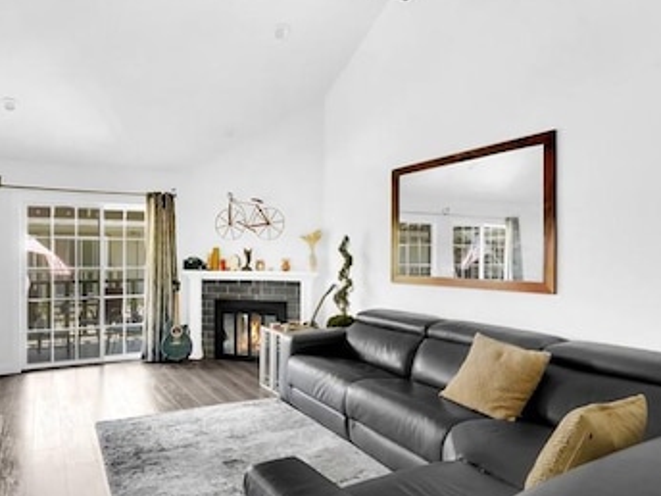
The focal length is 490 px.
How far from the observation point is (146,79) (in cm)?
392

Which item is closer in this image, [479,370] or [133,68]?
[479,370]

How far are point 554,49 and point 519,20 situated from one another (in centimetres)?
34

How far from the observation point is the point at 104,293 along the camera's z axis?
522 centimetres

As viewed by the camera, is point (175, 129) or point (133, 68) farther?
point (175, 129)

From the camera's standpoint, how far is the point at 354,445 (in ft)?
10.5

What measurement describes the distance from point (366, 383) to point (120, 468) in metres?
1.55

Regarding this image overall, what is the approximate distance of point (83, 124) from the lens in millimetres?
4200

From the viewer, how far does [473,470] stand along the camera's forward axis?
85.3 inches

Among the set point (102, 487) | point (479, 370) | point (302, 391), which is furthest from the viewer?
point (302, 391)

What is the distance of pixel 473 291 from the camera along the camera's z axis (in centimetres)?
377

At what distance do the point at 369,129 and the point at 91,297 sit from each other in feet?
11.4

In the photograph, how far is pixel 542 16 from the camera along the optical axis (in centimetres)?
336

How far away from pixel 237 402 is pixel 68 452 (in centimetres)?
145

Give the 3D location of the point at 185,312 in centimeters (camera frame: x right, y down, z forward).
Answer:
(-175, 76, 562)

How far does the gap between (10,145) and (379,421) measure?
4072 mm

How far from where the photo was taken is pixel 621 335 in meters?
3.06

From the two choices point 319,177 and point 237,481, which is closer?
point 237,481

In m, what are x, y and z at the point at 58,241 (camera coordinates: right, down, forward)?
(-2.98, -0.07, 4.89)

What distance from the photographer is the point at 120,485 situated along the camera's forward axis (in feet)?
8.01

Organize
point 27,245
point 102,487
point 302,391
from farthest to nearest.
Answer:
1. point 27,245
2. point 302,391
3. point 102,487

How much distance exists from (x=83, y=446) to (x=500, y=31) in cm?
387

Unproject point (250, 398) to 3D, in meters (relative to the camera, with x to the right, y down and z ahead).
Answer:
(-0.70, 1.27, 4.10)
